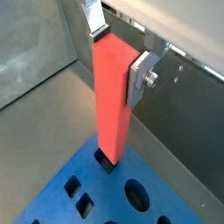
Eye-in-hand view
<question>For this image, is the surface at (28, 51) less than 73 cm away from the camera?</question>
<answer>Yep.</answer>
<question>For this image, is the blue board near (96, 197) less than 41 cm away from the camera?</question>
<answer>Yep.</answer>
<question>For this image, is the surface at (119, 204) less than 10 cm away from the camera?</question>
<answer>Nope.</answer>
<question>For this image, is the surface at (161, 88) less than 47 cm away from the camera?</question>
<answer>Yep.</answer>
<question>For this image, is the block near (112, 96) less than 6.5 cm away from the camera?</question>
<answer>Nope.</answer>
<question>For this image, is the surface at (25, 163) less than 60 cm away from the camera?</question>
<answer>Yep.</answer>
